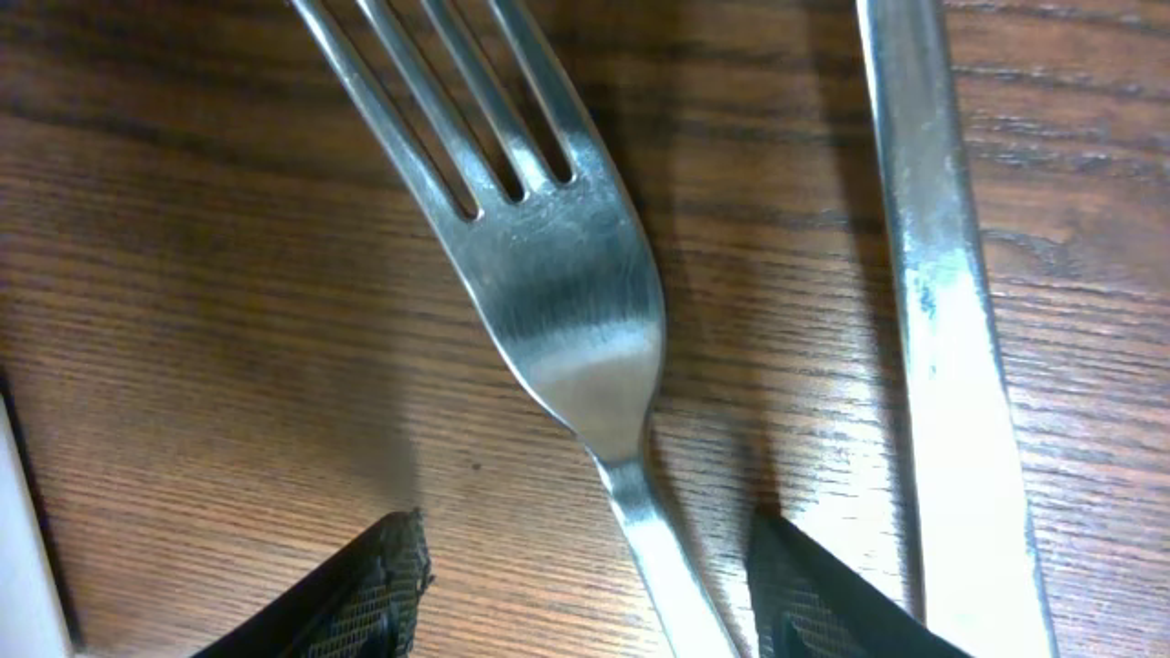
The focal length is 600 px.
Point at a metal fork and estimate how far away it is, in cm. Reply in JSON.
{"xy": [551, 256], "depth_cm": 8.1}
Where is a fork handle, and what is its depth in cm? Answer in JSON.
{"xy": [691, 624], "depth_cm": 10.4}
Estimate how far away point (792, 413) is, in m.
0.089
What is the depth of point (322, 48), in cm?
8.0
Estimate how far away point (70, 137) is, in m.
0.090
